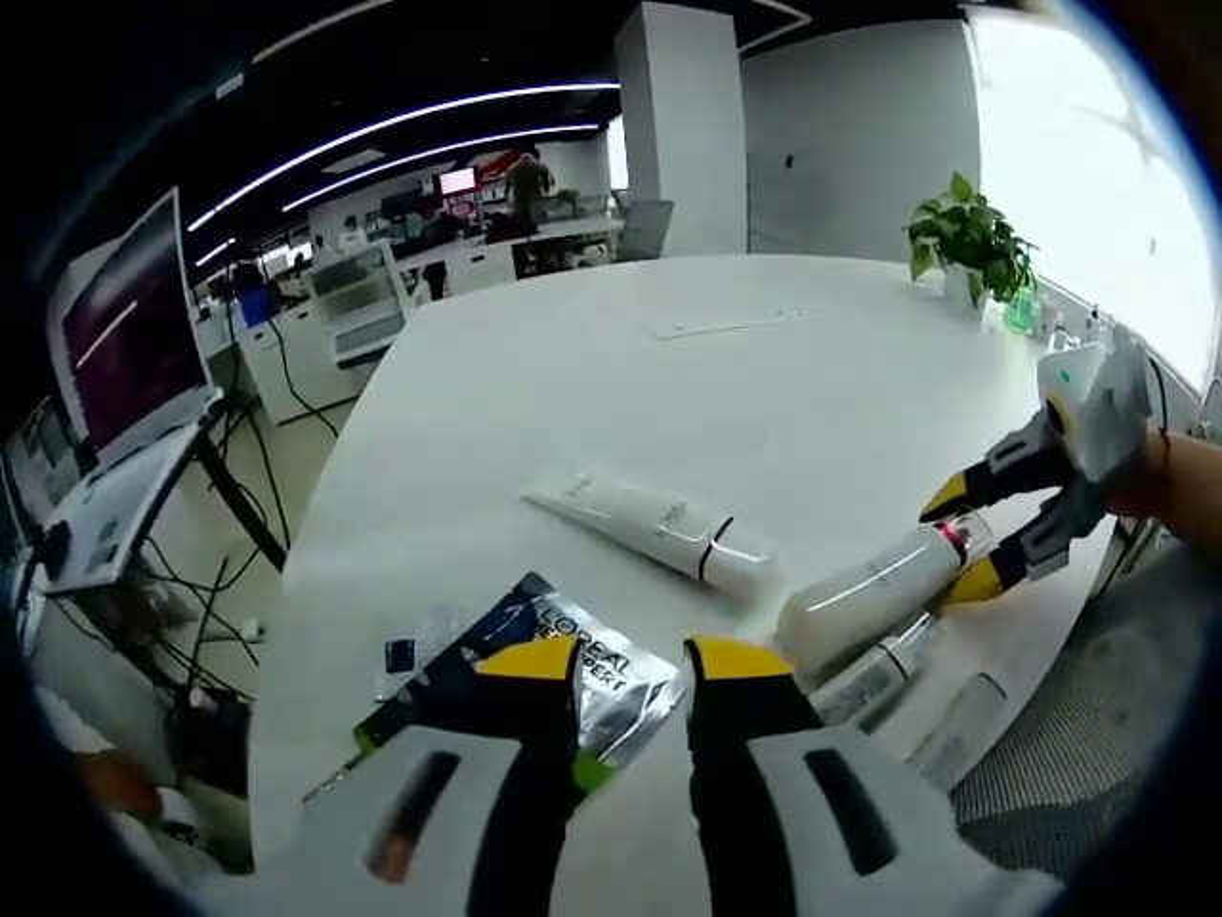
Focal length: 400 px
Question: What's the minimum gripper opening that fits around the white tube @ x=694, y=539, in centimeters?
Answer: 4.0 cm

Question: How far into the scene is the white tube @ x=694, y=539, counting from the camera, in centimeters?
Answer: 22.8 cm

